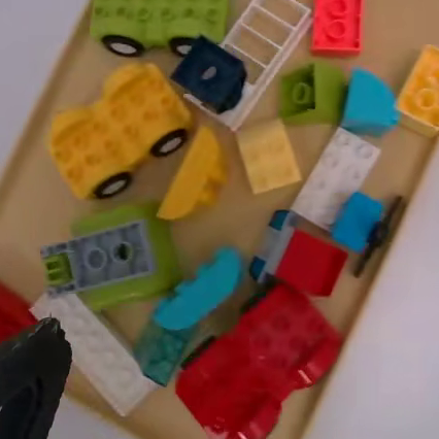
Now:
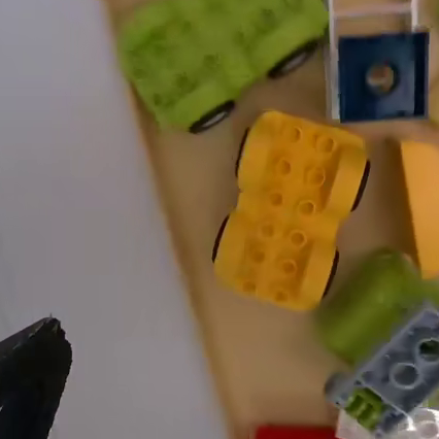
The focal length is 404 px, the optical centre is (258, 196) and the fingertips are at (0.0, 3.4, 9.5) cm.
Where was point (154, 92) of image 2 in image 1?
[101, 6]
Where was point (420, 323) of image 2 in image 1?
[128, 230]
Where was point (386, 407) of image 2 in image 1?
[71, 279]
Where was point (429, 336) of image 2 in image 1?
[127, 241]
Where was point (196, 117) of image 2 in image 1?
[110, 32]
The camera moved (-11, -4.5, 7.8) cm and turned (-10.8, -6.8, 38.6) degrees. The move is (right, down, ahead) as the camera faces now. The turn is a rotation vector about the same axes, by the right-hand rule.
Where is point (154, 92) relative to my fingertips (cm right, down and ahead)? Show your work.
In image 1: (101, 6)
Lens distortion: small
Without the rotation = (101, 6) rotated by (10.8, 6.8, -38.6) degrees = (31, 58)
Shift in x = 31 - 154 = -123 px
Pixels from centre = 31 - 258 = -227 px
Depth = (focal length * move right - pixels from centre * move ahead) / shift = (404 * (-11) - (-227) * 7.8) / (-123) = (-4444 - (-1770.6)) / (-123) = -2673.4 / (-123) = 21.7 cm
Right of the camera = (x - centre x) * depth / focal length = (154 - 258) * 21.7 / 404 = -5.6 cm
Down from the camera = (y - centre y) * depth / focal length = (92 - 196) * 21.7 / 404 = -5.6 cm
From the fingertips = (right, down, depth) - fingertips = (-5.6, -5.6, 21.7) - (0.0, 3.4, 9.5) = (-5.6, -9.0, 12.2) cm
If I closed now, would that point be between the fingertips? no
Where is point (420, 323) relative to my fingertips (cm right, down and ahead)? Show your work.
In image 1: (128, 230)
Lens distortion: small
Without the rotation = (128, 230) rotated by (10.8, 6.8, -38.6) degrees = (200, 215)
Shift in x = 200 - 420 = -220 px
Pixels from centre = 200 - 258 = -58 px
Depth = (focal length * move right - pixels from centre * move ahead) / shift = (404 * (-11) - (-58) * 7.8) / (-220) = (-4444 - (-452.4)) / (-220) = -3991.6 / (-220) = 18.1 cm
Right of the camera = (x - centre x) * depth / focal length = (420 - 258) * 18.1 / 404 = 7.3 cm
Down from the camera = (y - centre y) * depth / focal length = (323 - 196) * 18.1 / 404 = 5.7 cm
From the fingertips = (right, down, depth) - fingertips = (7.3, 5.7, 18.1) - (0.0, 3.4, 9.5) = (7.3, 2.3, 8.6) cm
If I closed now, would that point be between the fingertips? no
